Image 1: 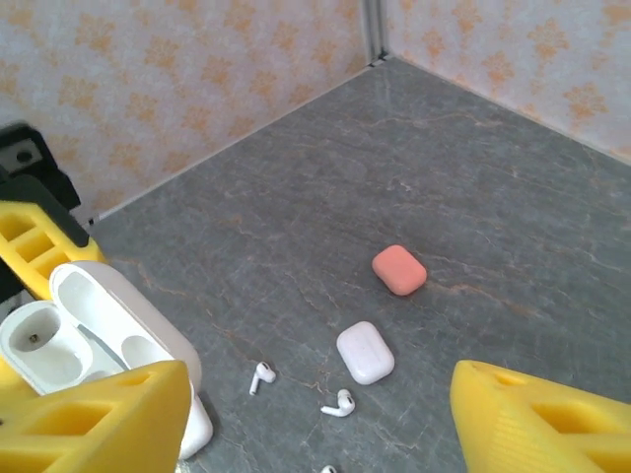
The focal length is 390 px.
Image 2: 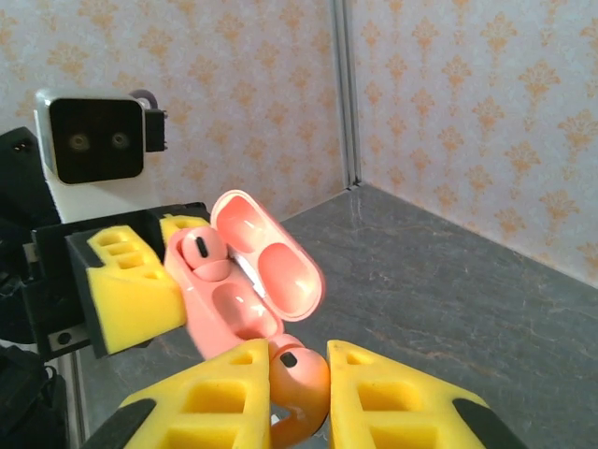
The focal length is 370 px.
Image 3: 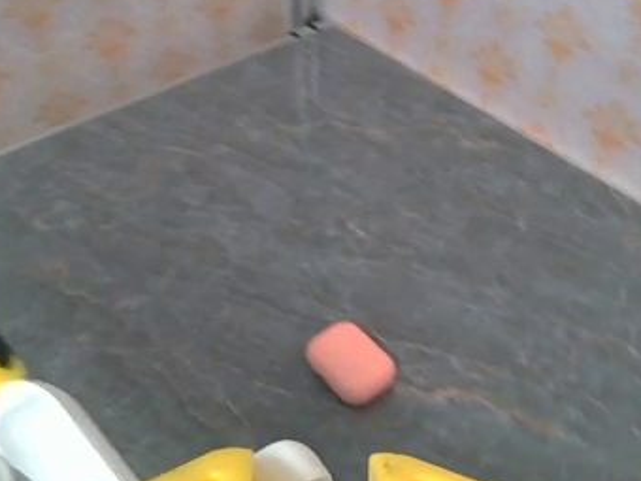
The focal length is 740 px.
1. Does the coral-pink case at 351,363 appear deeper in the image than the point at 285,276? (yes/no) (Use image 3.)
No.
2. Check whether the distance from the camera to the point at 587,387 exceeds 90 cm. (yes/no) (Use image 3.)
No.
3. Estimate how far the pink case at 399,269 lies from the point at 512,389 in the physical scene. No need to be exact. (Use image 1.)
36 cm.
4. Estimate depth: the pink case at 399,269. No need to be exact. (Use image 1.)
43 cm.
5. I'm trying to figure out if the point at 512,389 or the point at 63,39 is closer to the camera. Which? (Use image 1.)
The point at 512,389.
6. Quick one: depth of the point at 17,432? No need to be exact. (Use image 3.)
18 cm.
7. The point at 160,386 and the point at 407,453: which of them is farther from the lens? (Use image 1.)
The point at 407,453.
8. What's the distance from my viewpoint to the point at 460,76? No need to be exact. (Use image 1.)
66 cm.
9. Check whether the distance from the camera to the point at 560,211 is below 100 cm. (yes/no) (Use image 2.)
Yes.
